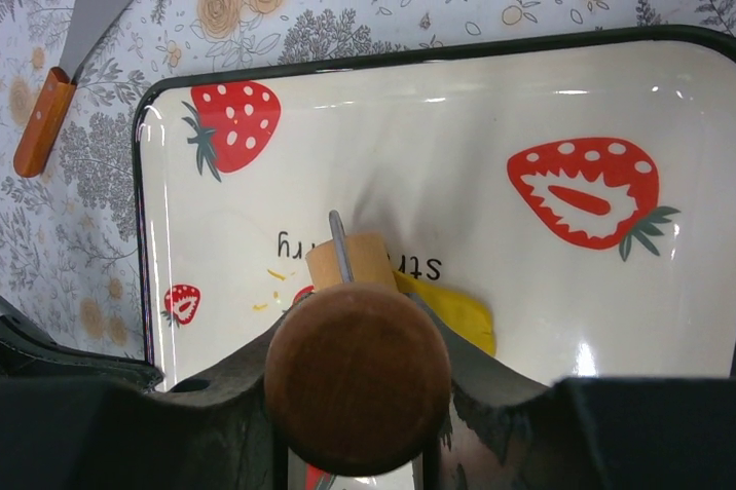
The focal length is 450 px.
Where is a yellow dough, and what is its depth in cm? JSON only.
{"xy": [460, 310], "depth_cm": 21.9}
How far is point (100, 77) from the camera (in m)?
0.356
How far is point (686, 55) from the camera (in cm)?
16.6
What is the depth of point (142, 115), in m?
0.310
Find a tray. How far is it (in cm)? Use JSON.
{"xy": [562, 165], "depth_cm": 19.2}
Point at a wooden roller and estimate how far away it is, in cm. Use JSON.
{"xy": [357, 366], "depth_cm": 7.7}
